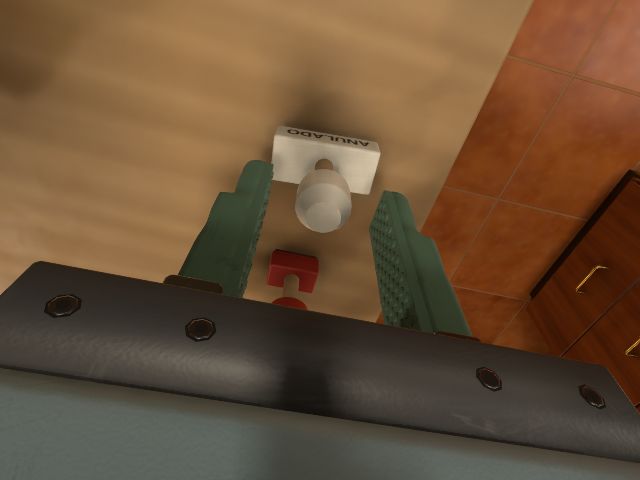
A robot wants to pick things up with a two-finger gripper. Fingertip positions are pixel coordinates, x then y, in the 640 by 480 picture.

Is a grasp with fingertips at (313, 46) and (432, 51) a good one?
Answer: No

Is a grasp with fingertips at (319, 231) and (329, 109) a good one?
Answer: Yes

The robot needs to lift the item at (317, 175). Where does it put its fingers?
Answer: [[275, 174], [372, 179]]

